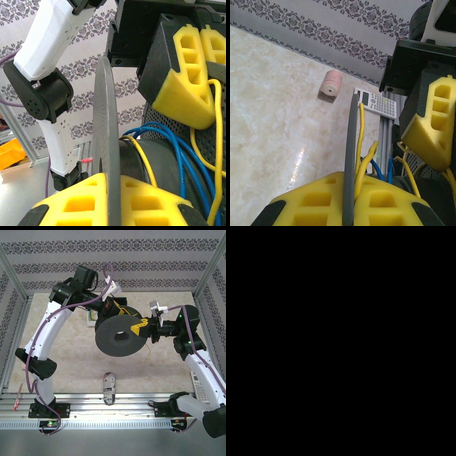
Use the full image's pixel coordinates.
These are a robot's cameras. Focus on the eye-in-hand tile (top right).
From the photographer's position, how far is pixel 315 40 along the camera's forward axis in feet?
2.261

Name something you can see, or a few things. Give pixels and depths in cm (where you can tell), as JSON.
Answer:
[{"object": "pink tape roll", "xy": [331, 84], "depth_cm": 53.5}, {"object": "yellow cable", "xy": [361, 136]}, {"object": "calculator", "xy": [380, 103], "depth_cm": 66.2}]

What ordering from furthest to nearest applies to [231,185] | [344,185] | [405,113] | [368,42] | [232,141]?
[368,42], [232,141], [231,185], [405,113], [344,185]

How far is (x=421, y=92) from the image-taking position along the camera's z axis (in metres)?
0.127

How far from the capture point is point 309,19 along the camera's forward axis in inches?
24.79

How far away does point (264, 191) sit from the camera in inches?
16.25

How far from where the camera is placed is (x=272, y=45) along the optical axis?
65.4 cm

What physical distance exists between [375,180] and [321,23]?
0.654 metres

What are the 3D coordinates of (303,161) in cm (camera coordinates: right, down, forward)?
(-10.1, 12.5, 47.7)

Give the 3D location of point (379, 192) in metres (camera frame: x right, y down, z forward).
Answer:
(0.014, 0.031, 0.072)

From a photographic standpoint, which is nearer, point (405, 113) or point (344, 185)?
point (344, 185)

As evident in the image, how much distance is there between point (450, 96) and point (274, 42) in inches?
29.26

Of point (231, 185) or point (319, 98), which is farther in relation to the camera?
point (319, 98)

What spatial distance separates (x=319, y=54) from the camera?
735mm

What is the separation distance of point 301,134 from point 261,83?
0.658 feet

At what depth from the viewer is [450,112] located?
12.3 centimetres

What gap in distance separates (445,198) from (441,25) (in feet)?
0.396

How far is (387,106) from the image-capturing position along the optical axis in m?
0.666
